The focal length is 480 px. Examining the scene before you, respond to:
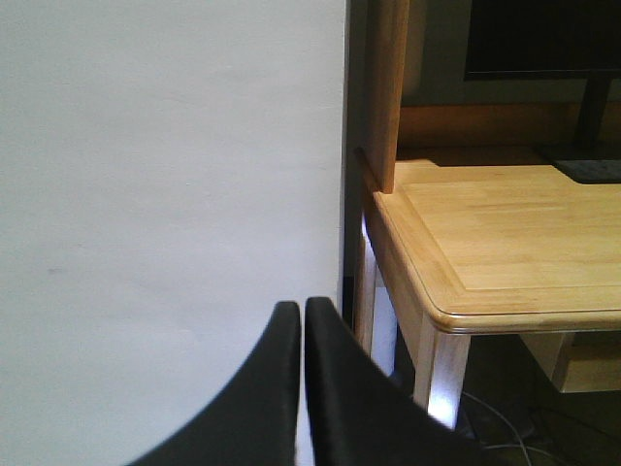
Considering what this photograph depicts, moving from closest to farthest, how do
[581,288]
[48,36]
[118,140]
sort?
1. [581,288]
2. [48,36]
3. [118,140]

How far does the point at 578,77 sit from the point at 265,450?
841 mm

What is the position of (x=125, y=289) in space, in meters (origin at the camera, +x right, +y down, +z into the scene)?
(-0.284, 0.126, 0.791)

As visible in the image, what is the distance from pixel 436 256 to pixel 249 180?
0.986 ft

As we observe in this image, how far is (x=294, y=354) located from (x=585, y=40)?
0.805 metres

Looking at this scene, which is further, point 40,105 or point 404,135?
point 404,135

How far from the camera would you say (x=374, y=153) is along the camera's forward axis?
79.5cm

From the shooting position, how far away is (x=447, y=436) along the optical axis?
65mm

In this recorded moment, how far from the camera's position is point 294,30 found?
0.632 m

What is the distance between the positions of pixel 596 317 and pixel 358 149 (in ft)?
1.704

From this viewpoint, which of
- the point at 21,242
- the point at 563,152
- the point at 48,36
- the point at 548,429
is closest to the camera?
the point at 48,36

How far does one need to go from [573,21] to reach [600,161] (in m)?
0.254

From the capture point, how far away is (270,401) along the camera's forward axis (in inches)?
2.93

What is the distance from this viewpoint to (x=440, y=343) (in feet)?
1.622

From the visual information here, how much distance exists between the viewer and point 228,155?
70.4cm

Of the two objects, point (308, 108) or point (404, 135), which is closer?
point (308, 108)

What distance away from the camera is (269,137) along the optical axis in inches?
27.32

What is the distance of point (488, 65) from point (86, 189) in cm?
62.5

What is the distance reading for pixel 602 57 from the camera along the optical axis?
2.389ft

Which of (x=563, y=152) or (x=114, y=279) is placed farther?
(x=563, y=152)

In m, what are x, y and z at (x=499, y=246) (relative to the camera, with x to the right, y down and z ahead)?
(0.238, 0.040, 0.579)

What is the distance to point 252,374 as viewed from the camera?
8.4 cm

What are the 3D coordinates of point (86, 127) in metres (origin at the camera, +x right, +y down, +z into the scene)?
(-0.297, -0.118, 0.677)
